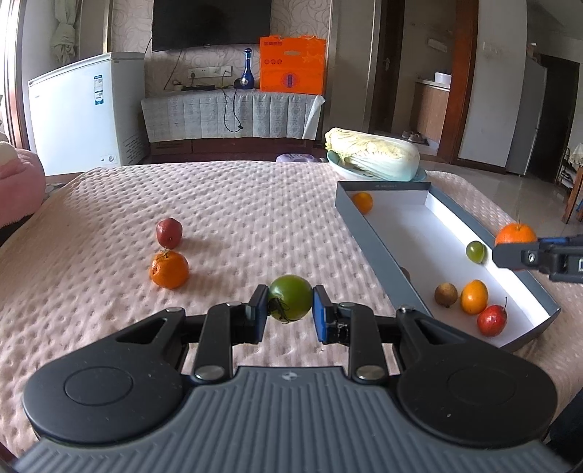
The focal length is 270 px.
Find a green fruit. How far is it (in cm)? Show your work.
Pixel: (290, 296)
Endpoints: (289, 322), (291, 274)
Apparent size = √((291 - 289)² + (322 - 274)²) = 48 px
True size ≈ 2.7 cm
Distance from the camera = focal length · true size / apparent size = 270 · 2.7 / 48 = 15.2 cm
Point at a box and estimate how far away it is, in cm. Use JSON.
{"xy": [292, 63], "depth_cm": 147.2}
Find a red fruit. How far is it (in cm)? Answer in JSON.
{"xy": [168, 229], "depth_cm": 29.2}
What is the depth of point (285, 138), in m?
1.749
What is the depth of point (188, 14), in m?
1.458
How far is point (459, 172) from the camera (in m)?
2.223
